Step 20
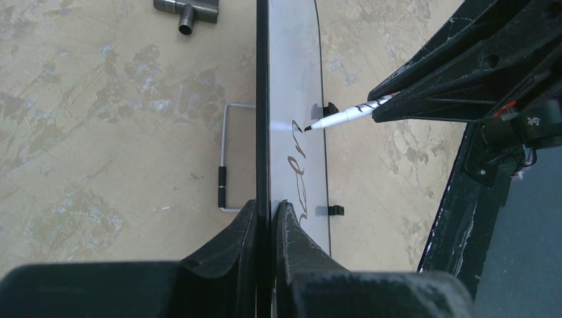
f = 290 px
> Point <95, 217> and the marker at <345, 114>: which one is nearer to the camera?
marker at <345, 114>
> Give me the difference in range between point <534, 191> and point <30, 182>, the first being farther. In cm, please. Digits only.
23.6
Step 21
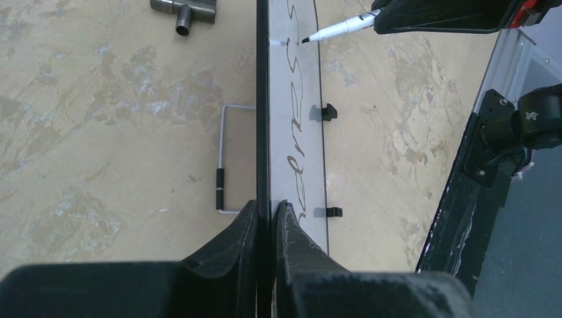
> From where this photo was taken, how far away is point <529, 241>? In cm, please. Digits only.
52.8
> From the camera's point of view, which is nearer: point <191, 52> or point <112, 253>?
point <112, 253>
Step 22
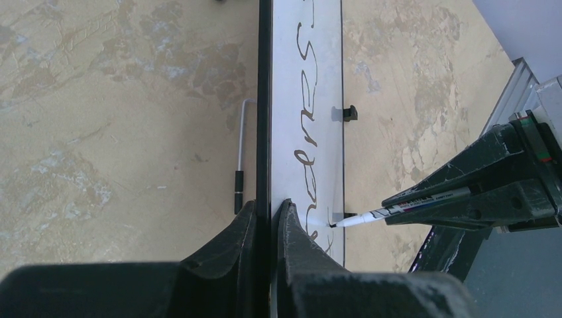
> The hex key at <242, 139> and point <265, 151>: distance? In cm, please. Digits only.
24.8
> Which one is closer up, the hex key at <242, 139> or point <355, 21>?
hex key at <242, 139>
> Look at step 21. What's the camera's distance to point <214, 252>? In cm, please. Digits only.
8.3
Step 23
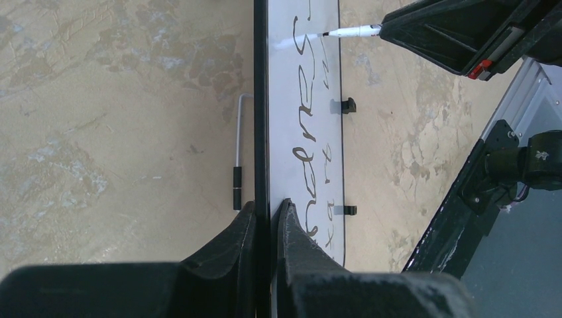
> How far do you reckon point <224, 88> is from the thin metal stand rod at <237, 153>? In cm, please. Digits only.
8.4
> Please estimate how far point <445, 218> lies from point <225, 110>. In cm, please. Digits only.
41.7
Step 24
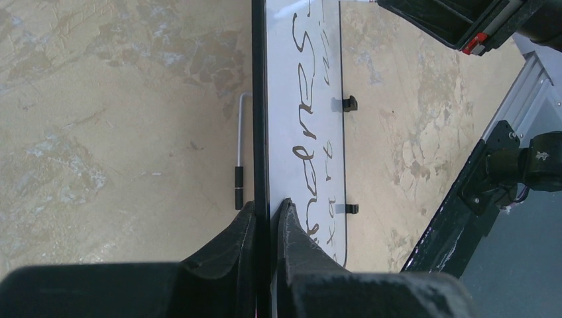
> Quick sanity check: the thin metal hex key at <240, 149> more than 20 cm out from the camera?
yes
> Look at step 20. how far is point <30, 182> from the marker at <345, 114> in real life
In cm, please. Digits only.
35.9
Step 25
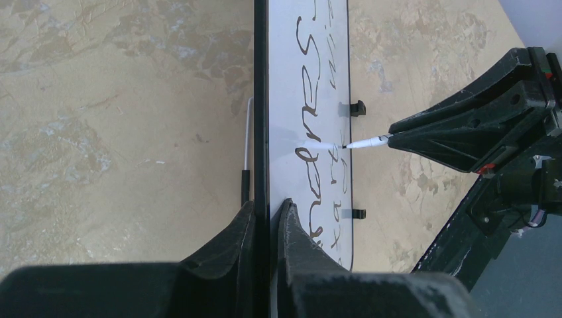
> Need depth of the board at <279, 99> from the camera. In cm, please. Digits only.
14.1
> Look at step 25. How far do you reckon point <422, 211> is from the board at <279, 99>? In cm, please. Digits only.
41.7
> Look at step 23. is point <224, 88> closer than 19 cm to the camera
no
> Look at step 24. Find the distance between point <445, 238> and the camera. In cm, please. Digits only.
49.7
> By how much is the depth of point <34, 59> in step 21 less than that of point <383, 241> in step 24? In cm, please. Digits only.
10.3
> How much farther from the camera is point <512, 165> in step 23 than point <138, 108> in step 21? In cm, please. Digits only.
11.4
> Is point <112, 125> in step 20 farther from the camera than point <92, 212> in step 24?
yes
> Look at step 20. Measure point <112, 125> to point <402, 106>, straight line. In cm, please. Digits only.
34.1
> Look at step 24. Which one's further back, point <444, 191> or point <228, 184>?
point <444, 191>
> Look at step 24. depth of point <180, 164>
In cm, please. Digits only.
33.8
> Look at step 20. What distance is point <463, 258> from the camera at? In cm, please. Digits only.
47.5
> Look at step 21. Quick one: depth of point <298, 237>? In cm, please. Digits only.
9.7
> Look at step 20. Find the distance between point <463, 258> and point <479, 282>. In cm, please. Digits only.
5.2
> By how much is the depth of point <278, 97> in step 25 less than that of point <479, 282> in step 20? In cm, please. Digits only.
33.6
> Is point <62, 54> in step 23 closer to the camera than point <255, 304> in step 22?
no
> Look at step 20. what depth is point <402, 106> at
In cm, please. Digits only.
20.2
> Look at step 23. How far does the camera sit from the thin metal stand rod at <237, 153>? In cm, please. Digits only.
36.7
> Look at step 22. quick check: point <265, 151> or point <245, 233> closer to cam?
point <245, 233>
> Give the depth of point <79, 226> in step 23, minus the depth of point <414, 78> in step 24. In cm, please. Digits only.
-19.4
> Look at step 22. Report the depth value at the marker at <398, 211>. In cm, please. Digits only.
25.3
